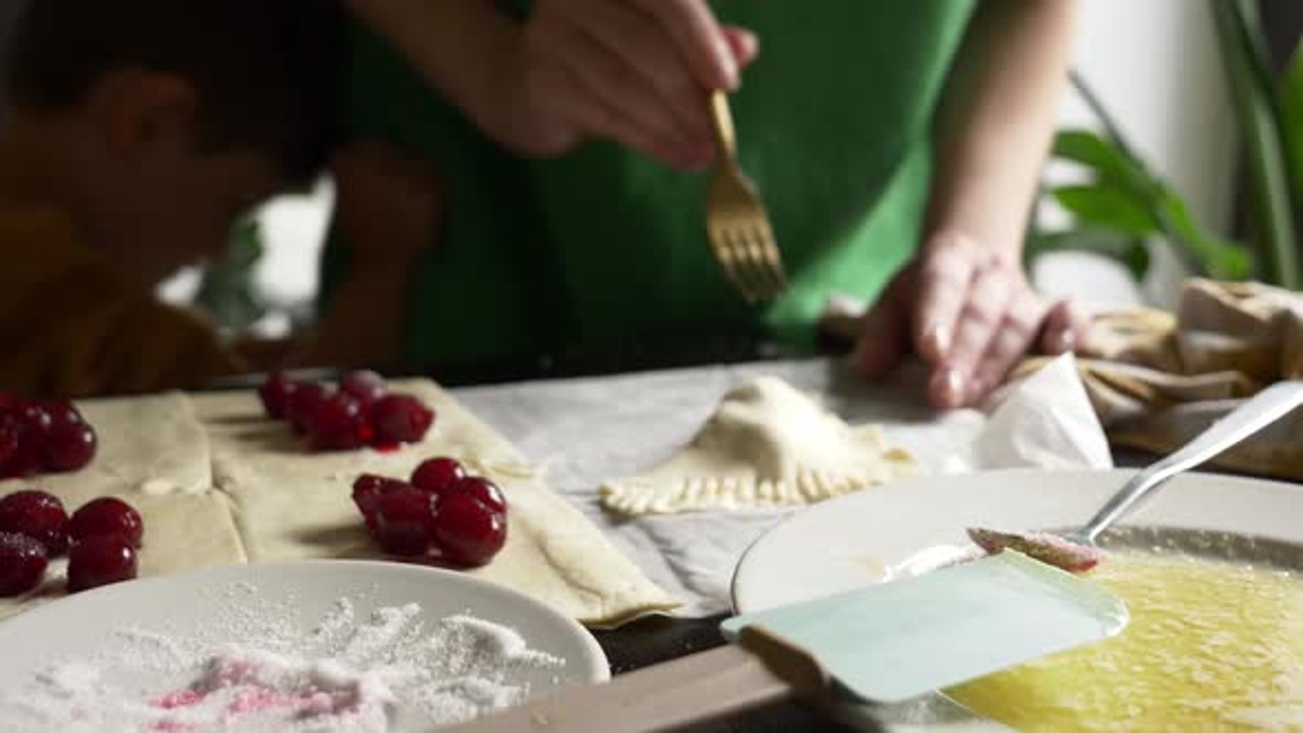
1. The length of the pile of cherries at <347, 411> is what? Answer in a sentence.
End to end, the pile of cherries at <347, 411> spans about 67 millimetres.
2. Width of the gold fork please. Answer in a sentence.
The true width of the gold fork is 26 millimetres.
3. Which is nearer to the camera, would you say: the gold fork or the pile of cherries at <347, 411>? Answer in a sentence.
Comparing how far the gold fork and the pile of cherries at <347, 411> are from the camera, the nearer is the pile of cherries.
